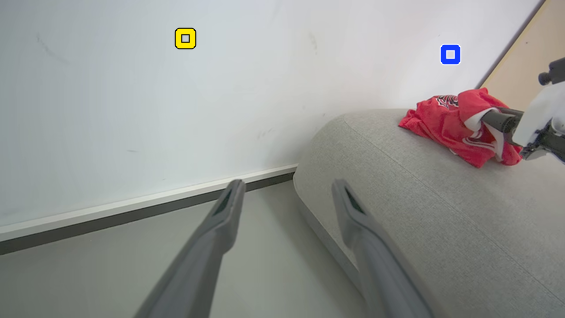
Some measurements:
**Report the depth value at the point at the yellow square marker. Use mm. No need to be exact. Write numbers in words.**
three hundred twenty-five millimetres

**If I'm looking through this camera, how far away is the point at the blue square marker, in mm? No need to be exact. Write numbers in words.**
eight hundred six millimetres

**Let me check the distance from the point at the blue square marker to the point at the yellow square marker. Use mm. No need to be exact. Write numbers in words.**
nine hundred sixty-eight millimetres

